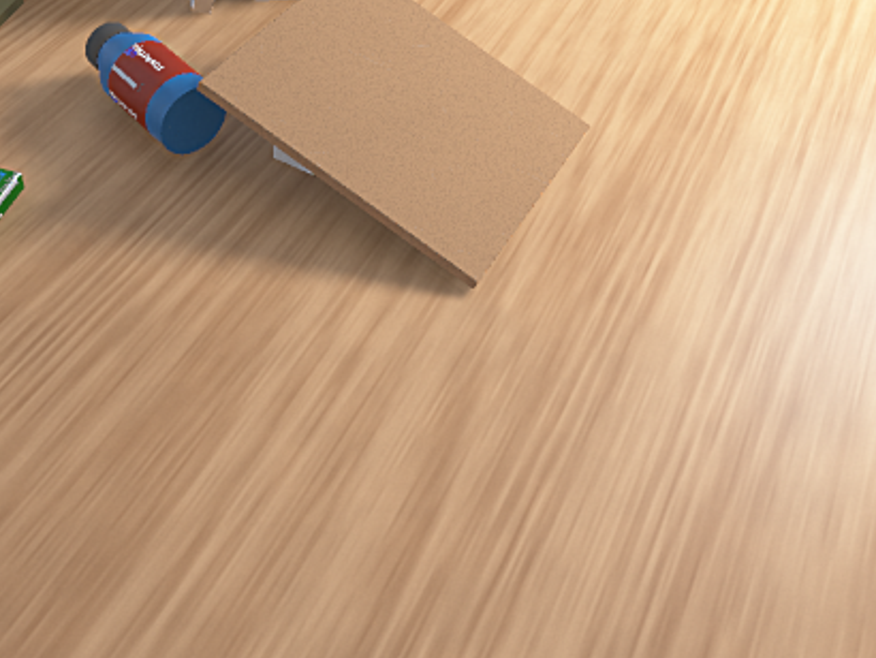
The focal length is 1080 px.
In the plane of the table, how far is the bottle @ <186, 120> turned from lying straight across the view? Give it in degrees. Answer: 47 degrees.
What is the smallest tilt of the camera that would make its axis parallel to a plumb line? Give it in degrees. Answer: 41 degrees.
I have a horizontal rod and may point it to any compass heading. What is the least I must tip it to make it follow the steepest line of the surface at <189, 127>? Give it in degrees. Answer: 90 degrees.
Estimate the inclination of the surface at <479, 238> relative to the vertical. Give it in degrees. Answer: 72 degrees.
